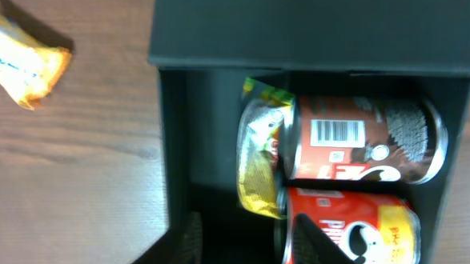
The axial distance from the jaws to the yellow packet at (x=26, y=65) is 6 in.
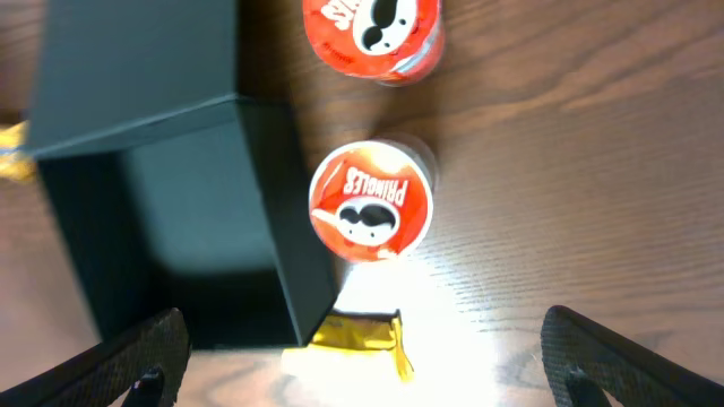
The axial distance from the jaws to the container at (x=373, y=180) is 5 in.
